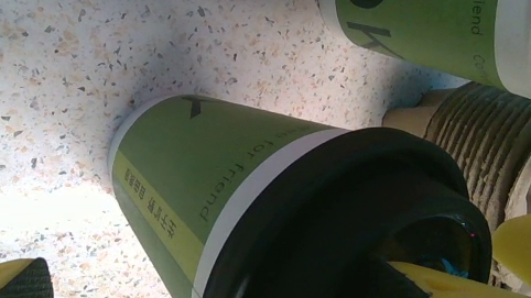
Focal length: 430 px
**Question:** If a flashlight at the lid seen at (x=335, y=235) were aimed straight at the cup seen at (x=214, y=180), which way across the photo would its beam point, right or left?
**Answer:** left

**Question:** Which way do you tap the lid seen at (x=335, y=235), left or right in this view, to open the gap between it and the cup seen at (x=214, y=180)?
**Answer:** right

